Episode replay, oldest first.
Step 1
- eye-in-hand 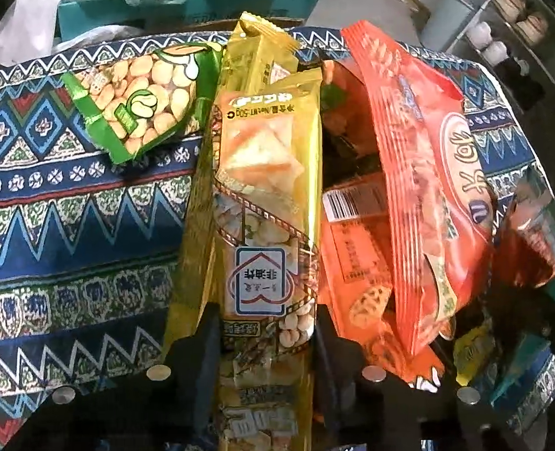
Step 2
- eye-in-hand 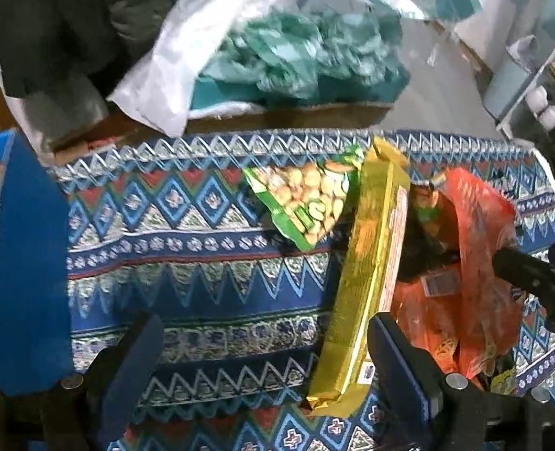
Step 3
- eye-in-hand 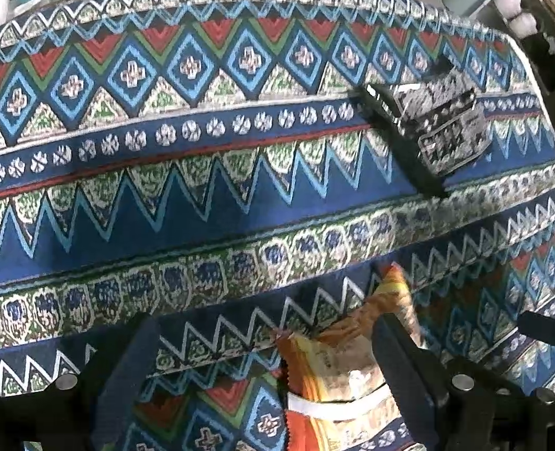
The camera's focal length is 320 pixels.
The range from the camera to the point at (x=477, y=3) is 0.74 m.
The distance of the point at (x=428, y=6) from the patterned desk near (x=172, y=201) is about 0.28 m.
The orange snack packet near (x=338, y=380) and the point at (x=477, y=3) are 1.23 m apart.
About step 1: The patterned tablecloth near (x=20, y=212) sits 0.14 m from the camera.
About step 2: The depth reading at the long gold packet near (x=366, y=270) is 0.22 m.
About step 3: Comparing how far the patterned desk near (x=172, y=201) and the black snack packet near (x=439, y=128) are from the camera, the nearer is the patterned desk.
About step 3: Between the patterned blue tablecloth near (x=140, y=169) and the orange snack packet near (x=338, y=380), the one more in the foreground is the orange snack packet.
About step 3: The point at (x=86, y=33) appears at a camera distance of 0.14 m.
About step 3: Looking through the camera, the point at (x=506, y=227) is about 0.22 m away.
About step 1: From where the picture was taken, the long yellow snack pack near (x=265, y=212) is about 0.11 m away.
